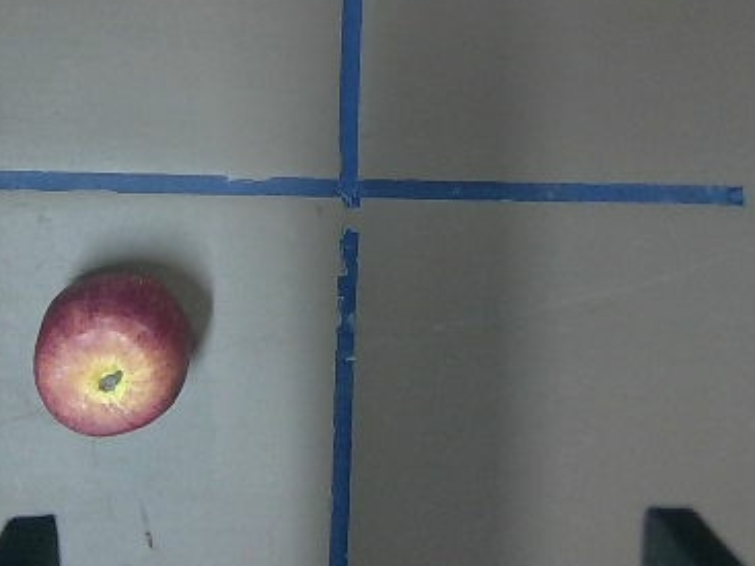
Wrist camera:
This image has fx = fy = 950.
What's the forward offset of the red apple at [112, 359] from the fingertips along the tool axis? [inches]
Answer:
11 inches.
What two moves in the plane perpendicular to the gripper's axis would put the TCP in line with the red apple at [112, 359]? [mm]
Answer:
Left: 87 millimetres; down: 52 millimetres.
